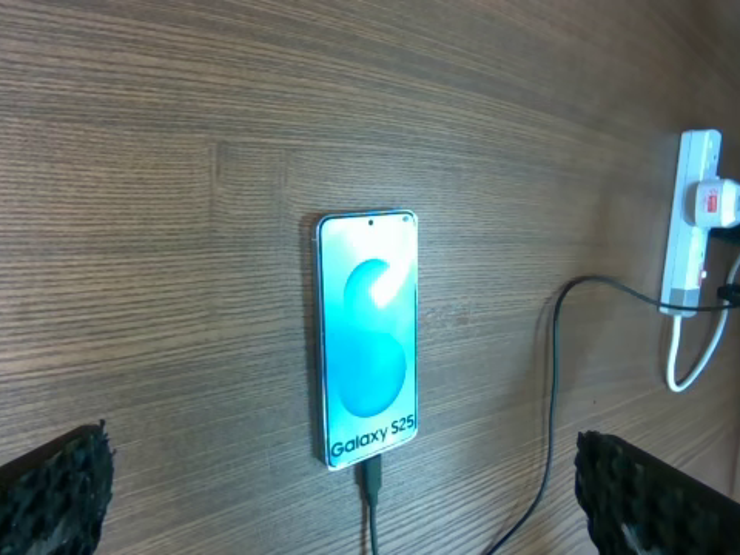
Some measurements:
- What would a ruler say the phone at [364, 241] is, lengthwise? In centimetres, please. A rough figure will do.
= 14
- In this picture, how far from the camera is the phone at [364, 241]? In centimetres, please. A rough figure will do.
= 28
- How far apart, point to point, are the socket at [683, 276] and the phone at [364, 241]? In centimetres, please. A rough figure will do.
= 45
